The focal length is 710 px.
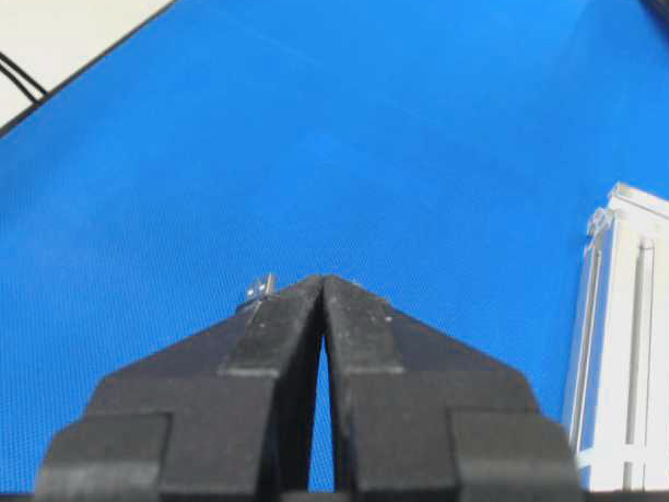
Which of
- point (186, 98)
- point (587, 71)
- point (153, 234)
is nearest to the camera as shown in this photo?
point (153, 234)

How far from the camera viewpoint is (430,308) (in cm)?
28.8

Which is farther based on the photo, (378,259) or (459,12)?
(459,12)

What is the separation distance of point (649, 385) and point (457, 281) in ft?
0.277

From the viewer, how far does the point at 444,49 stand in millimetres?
418

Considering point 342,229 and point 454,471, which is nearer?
point 454,471

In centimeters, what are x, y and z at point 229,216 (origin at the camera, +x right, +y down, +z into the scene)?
(-4.4, -1.5, 29.6)

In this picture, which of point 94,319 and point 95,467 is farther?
point 94,319

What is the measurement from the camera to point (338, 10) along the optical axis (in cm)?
42.1

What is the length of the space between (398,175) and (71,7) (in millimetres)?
191

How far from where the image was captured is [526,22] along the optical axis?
46.3cm

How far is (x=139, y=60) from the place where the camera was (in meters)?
0.348

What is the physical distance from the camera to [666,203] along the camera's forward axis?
12.63 inches

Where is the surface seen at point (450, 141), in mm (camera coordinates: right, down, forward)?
(59, -56, 363)

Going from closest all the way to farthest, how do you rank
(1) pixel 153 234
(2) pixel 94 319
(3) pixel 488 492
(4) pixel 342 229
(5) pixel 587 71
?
1. (3) pixel 488 492
2. (2) pixel 94 319
3. (1) pixel 153 234
4. (4) pixel 342 229
5. (5) pixel 587 71

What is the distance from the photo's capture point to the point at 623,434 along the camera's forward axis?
23.6 cm

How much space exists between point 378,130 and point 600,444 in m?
0.186

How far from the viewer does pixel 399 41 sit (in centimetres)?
41.3

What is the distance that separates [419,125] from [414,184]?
0.046 m

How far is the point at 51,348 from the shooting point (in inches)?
9.39

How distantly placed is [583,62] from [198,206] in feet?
0.912

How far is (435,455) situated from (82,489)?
0.129 ft

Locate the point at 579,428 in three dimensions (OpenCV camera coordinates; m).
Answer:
(0.086, 0.062, 0.249)
